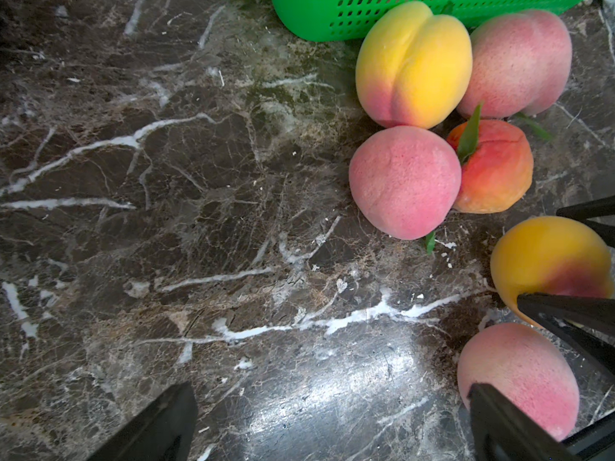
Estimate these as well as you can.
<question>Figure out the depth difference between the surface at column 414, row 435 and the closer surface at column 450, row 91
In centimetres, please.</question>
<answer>That's about 3.8 centimetres.</answer>
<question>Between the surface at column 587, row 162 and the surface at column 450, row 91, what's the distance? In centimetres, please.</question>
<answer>It's about 21.6 centimetres.</answer>
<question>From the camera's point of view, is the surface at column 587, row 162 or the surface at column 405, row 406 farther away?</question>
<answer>It's the surface at column 587, row 162.</answer>
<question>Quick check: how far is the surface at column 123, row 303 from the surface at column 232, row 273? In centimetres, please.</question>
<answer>Estimated: 7.6 centimetres.</answer>
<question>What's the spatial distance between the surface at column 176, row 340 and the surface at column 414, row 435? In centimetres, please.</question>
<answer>Close to 20.3 centimetres.</answer>
